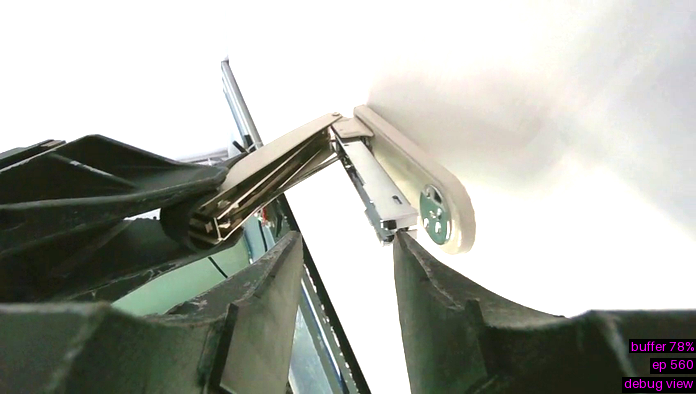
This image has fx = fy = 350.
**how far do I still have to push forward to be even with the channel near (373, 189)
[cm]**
Along the gripper's pointing direction, the channel near (373, 189) lies ahead of the fingertips by 3.1 cm.

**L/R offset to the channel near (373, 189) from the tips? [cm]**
The horizontal offset in the image from the tool tip to the channel near (373, 189) is 1.3 cm right.

